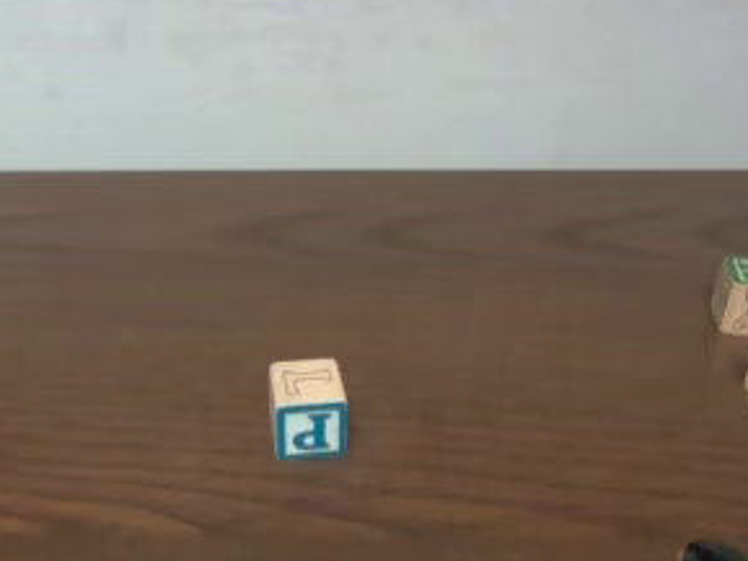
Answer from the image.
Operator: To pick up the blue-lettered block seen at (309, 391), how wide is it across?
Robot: 3.1 centimetres
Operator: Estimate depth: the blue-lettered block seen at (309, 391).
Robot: 34.8 centimetres
